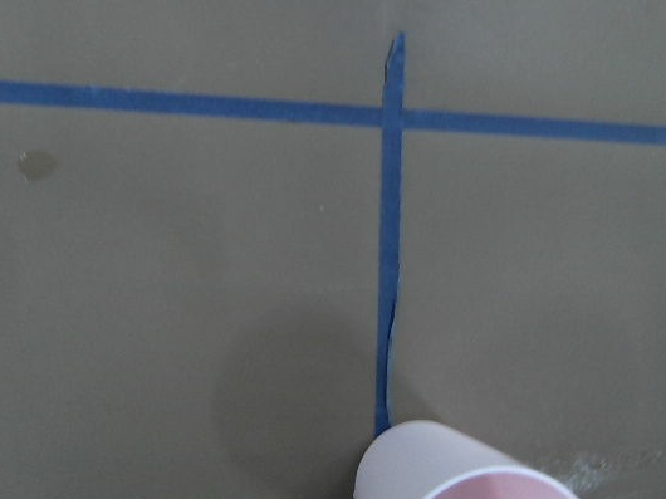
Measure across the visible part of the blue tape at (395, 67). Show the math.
Physical span ≈ 18.2 cm
Edge pixels: (384, 430), (395, 39)
Span in pixels = √((395 − 384)² + (430 − 39)²) = 391 px
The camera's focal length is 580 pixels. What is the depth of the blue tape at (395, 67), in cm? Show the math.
Depth = focal length × physical span ÷ span in pixels = 580 × 18.2 ÷ 391 = 27.0 cm
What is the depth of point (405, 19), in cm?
27.8
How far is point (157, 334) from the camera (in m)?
0.254
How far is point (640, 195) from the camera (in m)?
0.293
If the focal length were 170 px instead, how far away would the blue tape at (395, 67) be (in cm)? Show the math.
Depth = focal length × physical span ÷ span in pixels = 170 × 18.2 ÷ 391 = 7.9 cm
